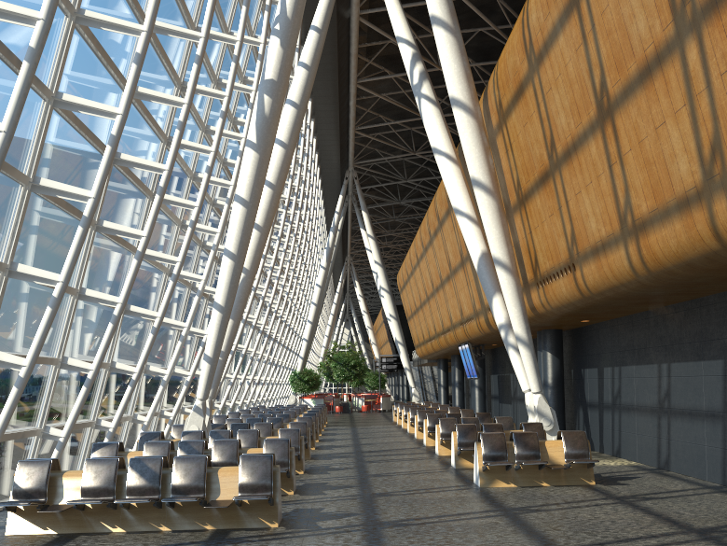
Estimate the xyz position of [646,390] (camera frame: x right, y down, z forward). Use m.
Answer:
(5.58, 2.31, 15.94)

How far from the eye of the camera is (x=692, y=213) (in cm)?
948

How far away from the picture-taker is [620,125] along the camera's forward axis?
35.9ft

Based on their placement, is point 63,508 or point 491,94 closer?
point 63,508

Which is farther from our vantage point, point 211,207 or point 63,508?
point 211,207

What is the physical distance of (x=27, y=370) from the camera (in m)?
10.2

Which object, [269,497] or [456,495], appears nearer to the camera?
[269,497]

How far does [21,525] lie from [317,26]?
15.5 meters

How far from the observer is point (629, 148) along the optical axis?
35.5 ft

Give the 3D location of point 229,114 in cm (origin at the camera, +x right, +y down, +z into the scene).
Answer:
(-338, -398, 2127)

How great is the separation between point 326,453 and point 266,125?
8304 millimetres

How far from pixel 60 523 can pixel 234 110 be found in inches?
555

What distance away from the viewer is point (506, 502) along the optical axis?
1136 centimetres

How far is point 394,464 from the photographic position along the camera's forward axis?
17.2m

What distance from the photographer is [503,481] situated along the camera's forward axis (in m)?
13.1

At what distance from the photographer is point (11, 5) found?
8.05 meters

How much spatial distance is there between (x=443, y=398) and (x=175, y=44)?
105ft

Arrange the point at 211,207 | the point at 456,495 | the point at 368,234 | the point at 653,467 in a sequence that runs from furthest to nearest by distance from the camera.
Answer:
1. the point at 368,234
2. the point at 211,207
3. the point at 653,467
4. the point at 456,495

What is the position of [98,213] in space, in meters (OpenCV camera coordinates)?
(-4.19, -0.93, 13.21)

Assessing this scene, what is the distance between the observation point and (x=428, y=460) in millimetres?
17877

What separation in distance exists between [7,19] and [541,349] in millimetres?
16494

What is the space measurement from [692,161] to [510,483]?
20.3 ft

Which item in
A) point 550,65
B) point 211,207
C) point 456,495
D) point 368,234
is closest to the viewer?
point 456,495
